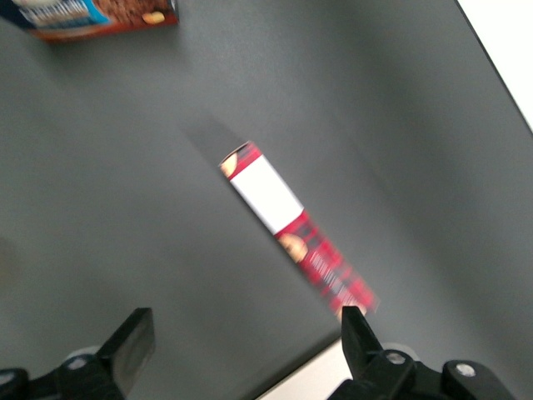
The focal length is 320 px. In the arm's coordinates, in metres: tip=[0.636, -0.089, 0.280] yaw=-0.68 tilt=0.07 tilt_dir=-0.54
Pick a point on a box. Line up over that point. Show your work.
Box: at (51, 20)
Spot straight below the gripper: (244, 214)
Error right in the image ≈ -0.197 m
Error up in the image ≈ 0.216 m
Image right, in the arm's axes = (cos(yaw), sin(yaw)) = (cos(-0.68), sin(-0.68)) = (0.778, -0.629)
Image up, in the arm's axes = (-sin(yaw), cos(yaw)) = (0.629, 0.778)
Move = error right * image right + error up * image up = -0.197 * (0.778, -0.629) + 0.216 * (0.629, 0.778) = (-0.017, 0.292) m
New position = tip + move = (0.636, -0.089) + (-0.017, 0.292) = (0.619, 0.203) m
Length of the move = sqrt((-0.017)^2 + 0.292^2) = 0.292 m
Lined up to begin with (within 0.02 m)? 0.292 >= 0.02, so no
